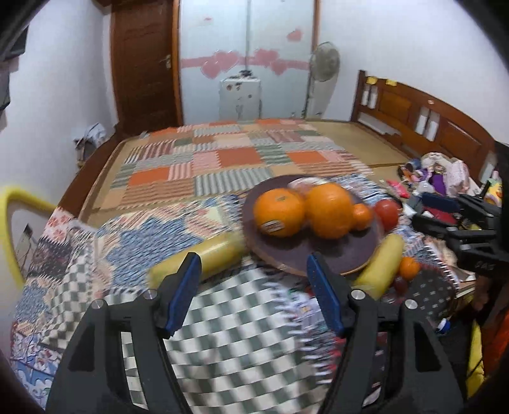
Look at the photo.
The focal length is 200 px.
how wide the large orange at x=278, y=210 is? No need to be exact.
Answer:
6 cm
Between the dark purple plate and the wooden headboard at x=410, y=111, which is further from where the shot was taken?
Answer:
the wooden headboard
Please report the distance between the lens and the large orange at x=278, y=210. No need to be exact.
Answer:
21 cm
